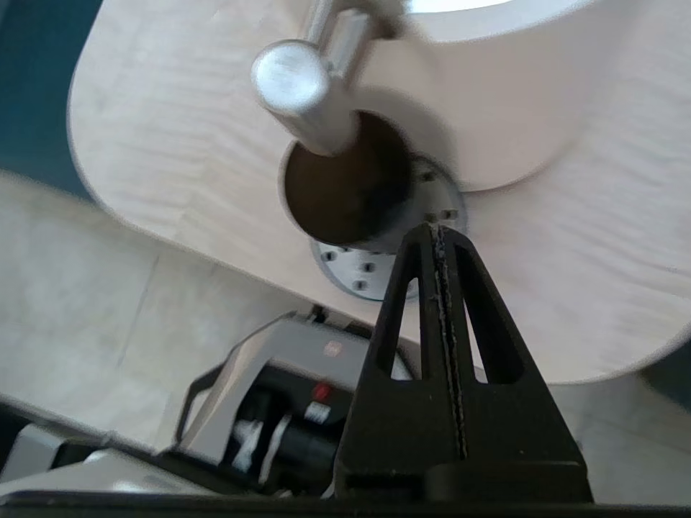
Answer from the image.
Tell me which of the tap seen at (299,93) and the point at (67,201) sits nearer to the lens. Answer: The tap seen at (299,93).
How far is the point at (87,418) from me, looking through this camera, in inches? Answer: About 53.1 inches.
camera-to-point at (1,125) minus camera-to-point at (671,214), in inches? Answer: About 22.7 inches.
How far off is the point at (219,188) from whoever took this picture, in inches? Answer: About 18.0 inches.
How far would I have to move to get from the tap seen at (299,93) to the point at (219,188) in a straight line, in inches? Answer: About 12.8 inches.
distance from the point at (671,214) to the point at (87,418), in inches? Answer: About 58.1 inches.
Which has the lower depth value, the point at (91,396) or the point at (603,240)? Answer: The point at (603,240).
